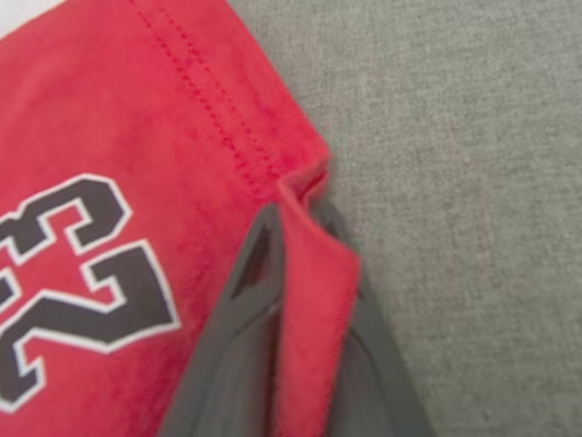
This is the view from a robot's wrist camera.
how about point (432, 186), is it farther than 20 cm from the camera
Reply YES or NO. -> NO
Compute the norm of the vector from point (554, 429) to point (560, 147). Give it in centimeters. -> 4.8 cm
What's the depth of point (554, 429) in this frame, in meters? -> 0.071 m
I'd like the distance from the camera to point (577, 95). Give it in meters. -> 0.097 m
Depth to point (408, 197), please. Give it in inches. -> 3.8 in
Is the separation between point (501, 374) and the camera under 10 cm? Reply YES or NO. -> YES
